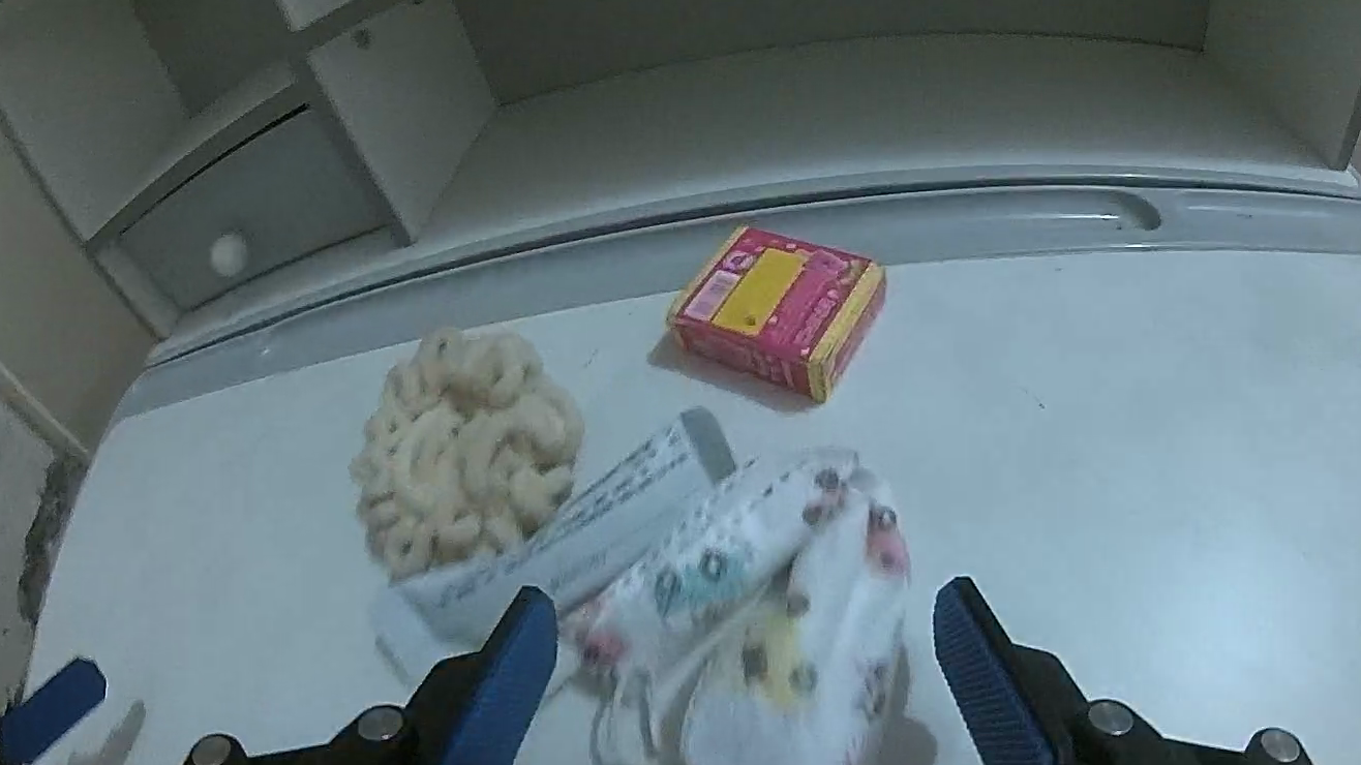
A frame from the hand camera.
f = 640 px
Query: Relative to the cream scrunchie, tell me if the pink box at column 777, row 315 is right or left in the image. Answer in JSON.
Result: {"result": "right"}
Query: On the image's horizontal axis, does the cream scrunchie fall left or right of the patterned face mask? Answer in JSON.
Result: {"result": "left"}
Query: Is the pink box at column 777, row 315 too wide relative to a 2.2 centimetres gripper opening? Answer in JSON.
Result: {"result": true}
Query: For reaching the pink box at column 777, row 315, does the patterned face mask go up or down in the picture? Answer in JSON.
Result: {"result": "up"}
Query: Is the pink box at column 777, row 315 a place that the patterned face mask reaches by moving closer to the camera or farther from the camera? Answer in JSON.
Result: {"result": "farther"}
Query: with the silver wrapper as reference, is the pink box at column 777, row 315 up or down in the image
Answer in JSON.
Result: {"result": "up"}
